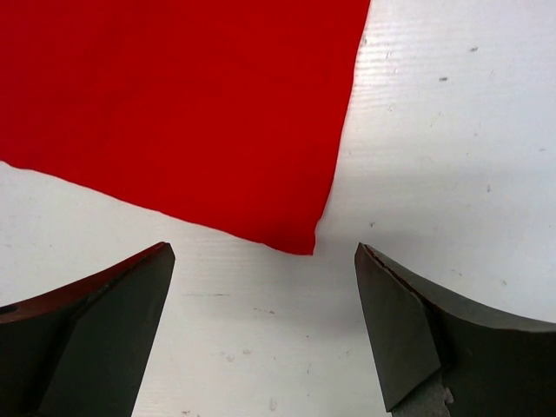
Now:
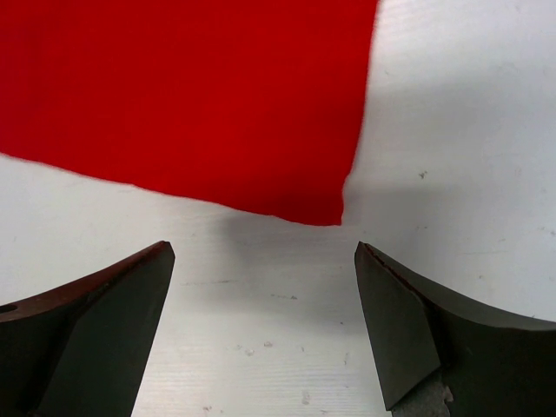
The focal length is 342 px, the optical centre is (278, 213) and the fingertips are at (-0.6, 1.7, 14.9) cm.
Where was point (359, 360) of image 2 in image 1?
[319, 371]
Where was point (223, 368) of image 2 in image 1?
[206, 373]
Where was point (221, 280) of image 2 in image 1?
[215, 293]
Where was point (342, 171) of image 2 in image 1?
[315, 214]
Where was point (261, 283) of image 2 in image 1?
[247, 298]
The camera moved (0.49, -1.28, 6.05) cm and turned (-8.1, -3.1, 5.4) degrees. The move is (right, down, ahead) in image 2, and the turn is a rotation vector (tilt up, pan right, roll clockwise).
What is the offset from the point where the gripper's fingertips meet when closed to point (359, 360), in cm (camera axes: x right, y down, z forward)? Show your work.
In image 1: (319, 371)
Lens distortion: small
With the camera's turn undone = (319, 371) rotated by (8.1, 3.1, -5.4) degrees = (347, 312)
Disparity in y = 312 - 360 = -48 px
Pixels from centre = 312 - 213 = 99 px
Depth = (focal length · move down - pixels from centre · move ahead) / disparity = (342 · (-1.28) - 99 · 6.05) / (-48) = (-437.76 - 598.95) / (-48) = -1036.71 / (-48) = 21.6 cm
Right of the camera = (x - centre x) · depth / focal length = (359 - 278) · 21.6 / 342 = 5.1 cm
Down from the camera = (y - centre y) · depth / focal length = (360 - 213) · 21.6 / 342 = 9.3 cm
From the fingertips = (right, down, depth) - fingertips = (5.1, 9.3, 21.6) - (-0.6, 1.7, 14.9) = (5.7, 7.6, 6.7) cm
Between the fingers? no
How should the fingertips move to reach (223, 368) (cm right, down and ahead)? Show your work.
In image 1: (206, 373)
Lens distortion: small
With the camera's turn undone = (206, 373) rotated by (8.1, 3.1, -5.4) degrees = (241, 321)
Disparity in y = 321 - 368 = -47 px
Pixels from centre = 321 - 213 = 108 px
Depth = (focal length · move down - pixels from centre · move ahead) / disparity = (342 · (-1.28) - 108 · 6.05) / (-47) = (-437.76 - 653.4) / (-47) = -1091.16 / (-47) = 23.2 cm
Right of the camera = (x - centre x) · depth / focal length = (223 - 278) · 23.2 / 342 = -3.7 cm
Down from the camera = (y - centre y) · depth / focal length = (368 - 213) · 23.2 / 342 = 10.5 cm
From the fingertips = (right, down, depth) - fingertips = (-3.7, 10.5, 23.2) - (-0.6, 1.7, 14.9) = (-3.1, 8.8, 8.3) cm
Between the fingers? no
